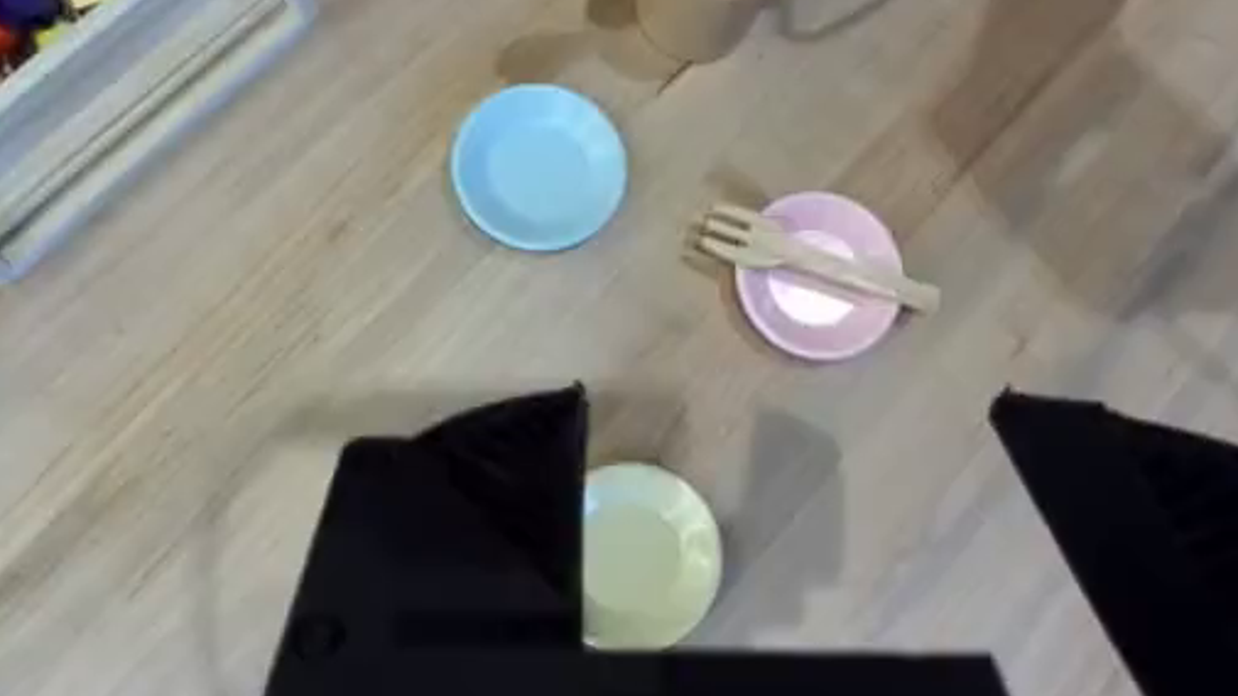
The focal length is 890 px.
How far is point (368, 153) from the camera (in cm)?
41.0
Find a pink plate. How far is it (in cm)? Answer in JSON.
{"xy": [824, 324], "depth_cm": 41.4}
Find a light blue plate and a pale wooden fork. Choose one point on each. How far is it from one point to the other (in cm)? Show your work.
Light blue plate: at (540, 150), depth ≈ 41.5 cm
Pale wooden fork: at (741, 238), depth ≈ 40.4 cm
Gap across the image ≈ 10.1 cm
Depth gap = 41.5 − 40.4 = 1.1 cm
Straight-line distance = √(gap across the image² + depth gap²) = √(10.1² + 1.1²) = 10.2 cm
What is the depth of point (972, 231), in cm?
43.6
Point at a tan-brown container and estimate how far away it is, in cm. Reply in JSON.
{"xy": [699, 8], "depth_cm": 39.3}
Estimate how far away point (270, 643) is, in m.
0.372
